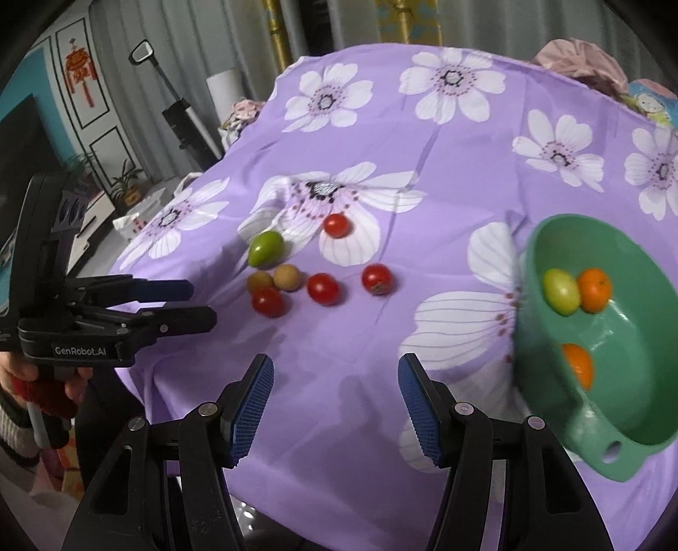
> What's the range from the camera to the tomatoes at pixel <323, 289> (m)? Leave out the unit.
0.204
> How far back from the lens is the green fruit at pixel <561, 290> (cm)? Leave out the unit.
15.4
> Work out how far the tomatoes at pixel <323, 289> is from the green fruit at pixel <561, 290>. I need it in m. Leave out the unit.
0.198
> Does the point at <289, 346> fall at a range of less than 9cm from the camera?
no
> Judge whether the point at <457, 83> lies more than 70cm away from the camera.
no
